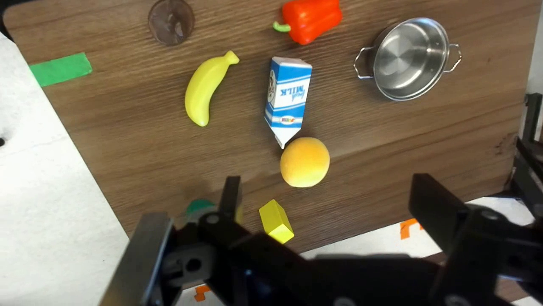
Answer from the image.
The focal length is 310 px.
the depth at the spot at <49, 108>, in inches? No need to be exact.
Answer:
42 in
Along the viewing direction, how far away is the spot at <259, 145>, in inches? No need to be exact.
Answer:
17 in
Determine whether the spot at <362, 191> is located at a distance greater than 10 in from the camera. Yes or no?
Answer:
yes
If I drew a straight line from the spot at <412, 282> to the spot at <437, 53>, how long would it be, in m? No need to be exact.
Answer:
0.40 m
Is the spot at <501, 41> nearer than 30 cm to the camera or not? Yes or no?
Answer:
no
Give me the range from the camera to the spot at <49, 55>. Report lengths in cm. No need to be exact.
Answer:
35 cm
